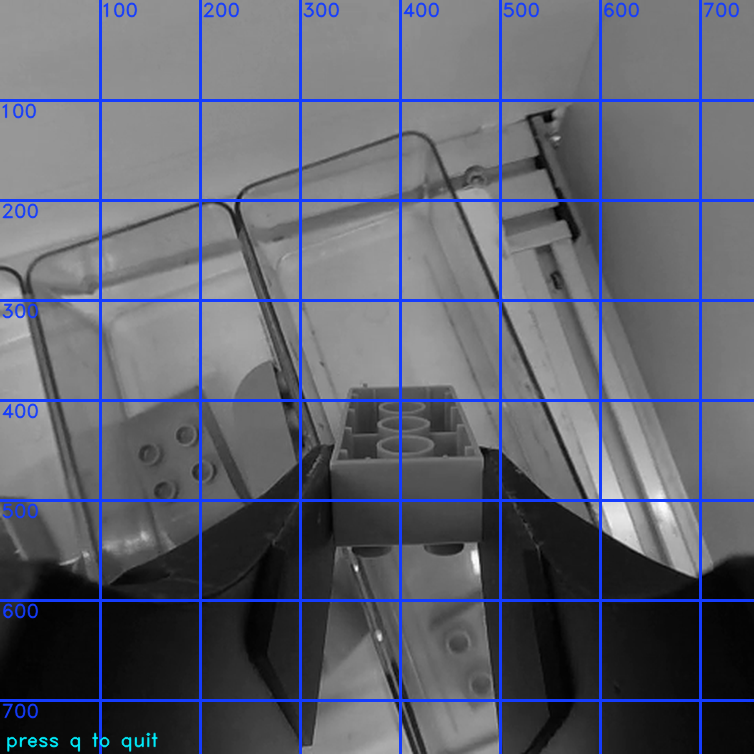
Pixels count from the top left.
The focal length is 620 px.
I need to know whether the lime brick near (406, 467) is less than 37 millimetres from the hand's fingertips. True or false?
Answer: true
